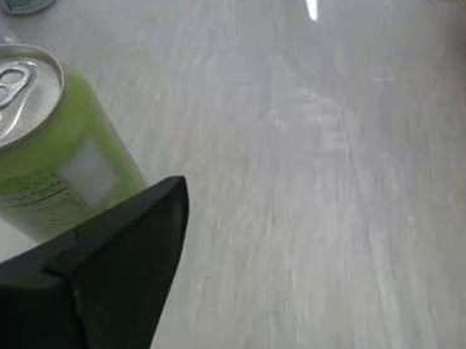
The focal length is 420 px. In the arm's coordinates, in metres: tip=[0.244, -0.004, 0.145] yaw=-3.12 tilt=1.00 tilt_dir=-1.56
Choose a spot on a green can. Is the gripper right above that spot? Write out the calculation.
Green can: pixel (7, 145)
Going straight down, the gripper lands at: (308, 329)
Gap right in the picture ≈ -0.116 m
Gap up in the picture ≈ 0.037 m
Picture right, in the arm's axes = (cos(yaw), sin(yaw)) = (cos(-3.12), sin(-3.12)) = (-1.000, -0.022)
Picture up, in the arm's axes = (-sin(yaw), cos(yaw)) = (0.022, -1.000)
Move = gap right * picture right + gap up * picture up = -0.116 * (-1.000, -0.022) + 0.037 * (0.022, -1.000) = (0.117, -0.034) m
New position = tip + move = (0.244, -0.004) + (0.117, -0.034) = (0.361, -0.038) m
Length of the move = sqrt(0.117^2 + (-0.034)^2) = 0.122 m
Lined up (within 0.02 m)? 0.122 >= 0.02, so no
